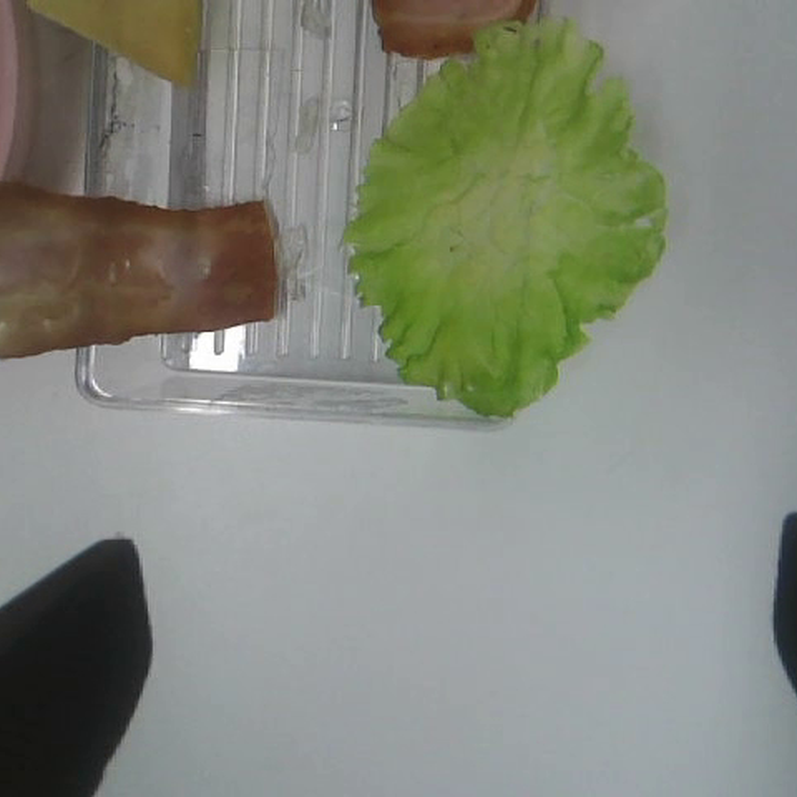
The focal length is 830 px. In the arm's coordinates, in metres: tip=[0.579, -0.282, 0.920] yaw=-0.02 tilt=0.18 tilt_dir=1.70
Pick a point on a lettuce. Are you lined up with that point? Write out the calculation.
Lettuce: at (507, 228)
Going straight down, the gripper lands at: (451, 386)
Gap right in the picture ≈ 0.015 m
Gap up in the picture ≈ 0.048 m
Picture right, in the arm's axes = (cos(yaw), sin(yaw)) = (cos(-0.02), sin(-0.02)) = (1.000, -0.020)
Picture up, in the arm's axes = (-sin(yaw), cos(yaw)) = (0.020, 1.000)
Move = gap right * picture right + gap up * picture up = 0.015 * (1.000, -0.020) + 0.048 * (0.020, 1.000) = (0.016, 0.048) m
Target = tip + move = (0.579, -0.282) + (0.016, 0.048) = (0.595, -0.234) m
Length of the move = sqrt(0.016^2 + 0.048^2) = 0.051 m
Lined up (within 0.02 m)? 0.051 >= 0.02, so no
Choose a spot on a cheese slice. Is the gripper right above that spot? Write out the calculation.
Cheese slice: at (156, 34)
Going straight down, the gripper lands at: (451, 386)
Gap right in the picture ≈ -0.095 m
Gap up in the picture ≈ 0.107 m
Picture right, in the arm's axes = (cos(yaw), sin(yaw)) = (cos(-0.02), sin(-0.02)) = (1.000, -0.020)
Picture up, in the arm's axes = (-sin(yaw), cos(yaw)) = (0.020, 1.000)
Move = gap right * picture right + gap up * picture up = -0.095 * (1.000, -0.020) + 0.107 * (0.020, 1.000) = (-0.093, 0.109) m
Target = tip + move = (0.579, -0.282) + (-0.093, 0.109) = (0.486, -0.173) m
Length of the move = sqrt((-0.093)^2 + 0.109^2) = 0.143 m
Lined up (within 0.02 m)? 0.143 >= 0.02, so no
